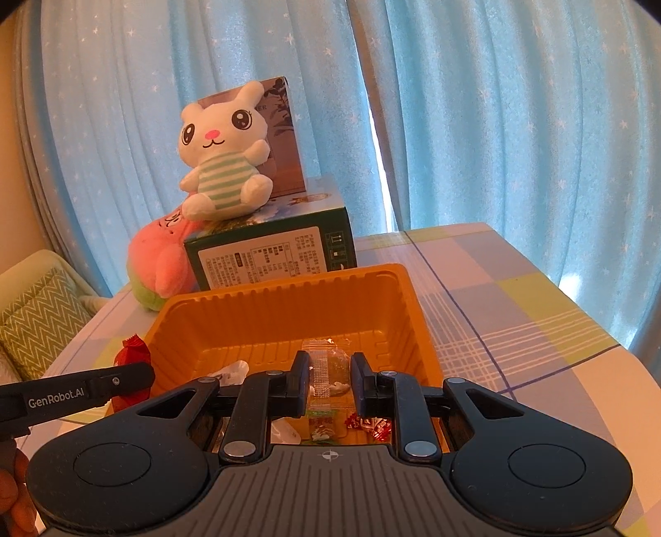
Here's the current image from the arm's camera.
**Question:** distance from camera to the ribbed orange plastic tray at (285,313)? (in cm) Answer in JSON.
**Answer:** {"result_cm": 32.9}

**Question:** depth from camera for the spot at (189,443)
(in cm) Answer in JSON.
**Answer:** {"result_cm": 5.5}

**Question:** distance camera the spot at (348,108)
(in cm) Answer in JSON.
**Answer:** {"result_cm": 50.4}

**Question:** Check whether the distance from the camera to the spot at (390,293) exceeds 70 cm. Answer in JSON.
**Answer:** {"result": false}

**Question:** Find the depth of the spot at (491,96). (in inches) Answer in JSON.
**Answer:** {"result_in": 17.9}

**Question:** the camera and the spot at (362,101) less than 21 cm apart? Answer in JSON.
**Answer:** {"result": false}

